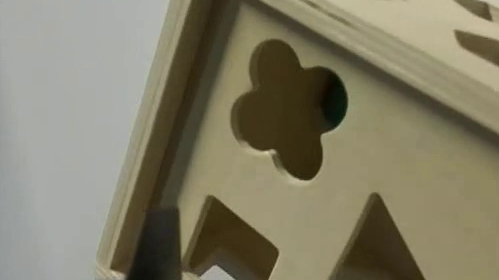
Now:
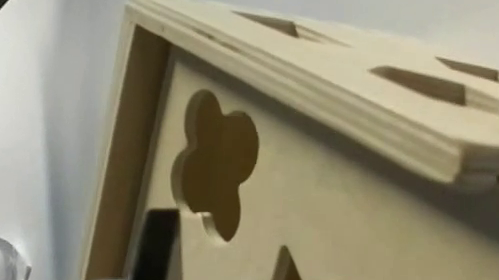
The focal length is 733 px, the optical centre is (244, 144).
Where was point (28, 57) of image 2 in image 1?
out of view
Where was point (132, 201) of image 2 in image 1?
[178, 125]
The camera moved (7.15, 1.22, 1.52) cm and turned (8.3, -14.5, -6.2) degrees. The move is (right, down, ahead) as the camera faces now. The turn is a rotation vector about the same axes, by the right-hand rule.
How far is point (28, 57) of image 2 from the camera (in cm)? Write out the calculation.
Match in image 1: out of view, so can't triangulate
Depth ~ 72.1 cm
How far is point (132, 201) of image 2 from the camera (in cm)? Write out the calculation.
Match in image 1: (178, 125)
Lens distortion: small
Corrected for the turn = (178, 125) rotated by (-8.3, 14.5, 6.2) degrees = (362, 235)
Shift in x = 362 - 132 = 230 px
Pixels from centre = 362 - 244 = 118 px
Depth = (focal length * move right - pixels from centre * move ahead) / shift = (733 * 7.15 - 118 * 1.52) / 230 = (5240.95 - 179.36) / 230 = 5061.59 / 230 = 22.0 cm
